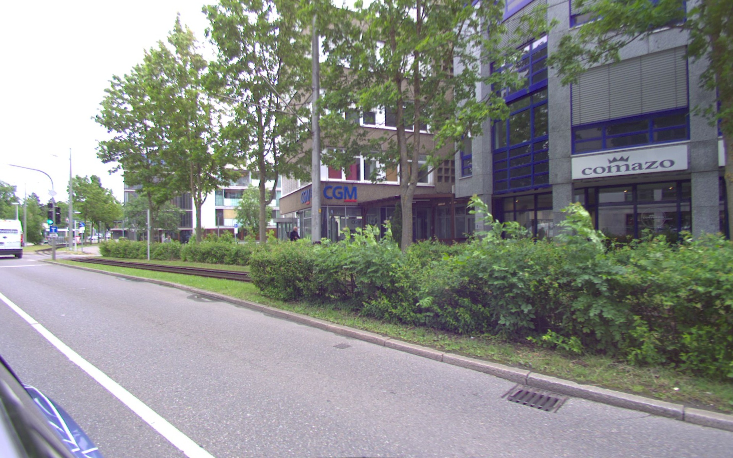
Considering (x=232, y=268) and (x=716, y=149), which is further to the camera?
(x=232, y=268)

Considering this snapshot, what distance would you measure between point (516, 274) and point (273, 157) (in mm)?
14598

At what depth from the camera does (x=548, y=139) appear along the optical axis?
47.2ft

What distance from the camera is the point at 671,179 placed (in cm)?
1273

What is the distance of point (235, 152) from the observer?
62.6 feet

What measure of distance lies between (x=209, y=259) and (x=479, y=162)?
1399 cm

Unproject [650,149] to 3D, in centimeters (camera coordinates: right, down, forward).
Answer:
(887, -233, 1168)

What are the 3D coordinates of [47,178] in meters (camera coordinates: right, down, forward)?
(-20.05, -3.09, 24.37)

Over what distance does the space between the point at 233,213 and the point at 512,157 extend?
3658 centimetres

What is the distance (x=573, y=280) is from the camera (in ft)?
14.7

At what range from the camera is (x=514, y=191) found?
15.8 m

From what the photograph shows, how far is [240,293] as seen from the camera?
9.72 meters

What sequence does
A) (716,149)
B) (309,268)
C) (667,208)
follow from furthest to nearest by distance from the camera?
(667,208), (716,149), (309,268)

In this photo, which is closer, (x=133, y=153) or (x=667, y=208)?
(x=667, y=208)

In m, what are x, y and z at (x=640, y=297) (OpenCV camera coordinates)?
(2.99, 0.73, 4.08)

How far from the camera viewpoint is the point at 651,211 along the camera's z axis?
13855 millimetres

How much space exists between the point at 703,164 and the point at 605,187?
3.74 m

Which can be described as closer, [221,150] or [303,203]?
[221,150]

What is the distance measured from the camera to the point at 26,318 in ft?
24.4

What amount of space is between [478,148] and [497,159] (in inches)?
36.8

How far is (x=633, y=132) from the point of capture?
1211 cm

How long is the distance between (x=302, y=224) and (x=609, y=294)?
901 inches

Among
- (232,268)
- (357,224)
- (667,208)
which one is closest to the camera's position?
(667,208)
